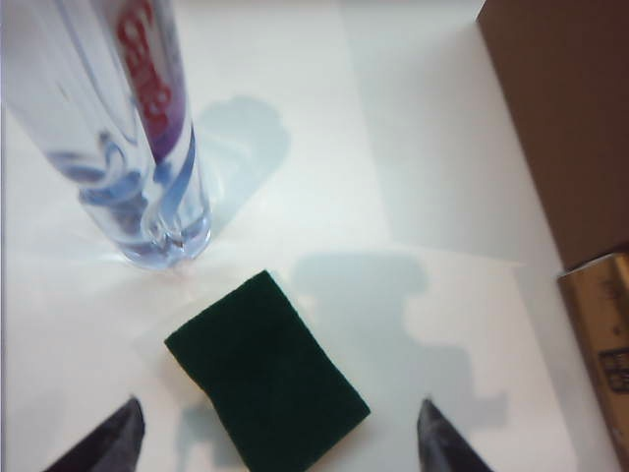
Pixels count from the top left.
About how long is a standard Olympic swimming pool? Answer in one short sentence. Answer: An Olympic swimming pool is 50 metres long.
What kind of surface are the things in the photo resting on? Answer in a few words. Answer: A plain white surface
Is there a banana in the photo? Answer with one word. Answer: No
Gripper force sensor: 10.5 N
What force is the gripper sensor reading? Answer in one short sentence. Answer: The gripper force sensor reads 10.5 N.
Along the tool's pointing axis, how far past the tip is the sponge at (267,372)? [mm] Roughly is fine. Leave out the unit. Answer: 115
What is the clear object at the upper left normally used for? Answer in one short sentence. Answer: It is a bottle used for holding liquid.
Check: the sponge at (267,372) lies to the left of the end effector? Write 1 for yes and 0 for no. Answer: 1
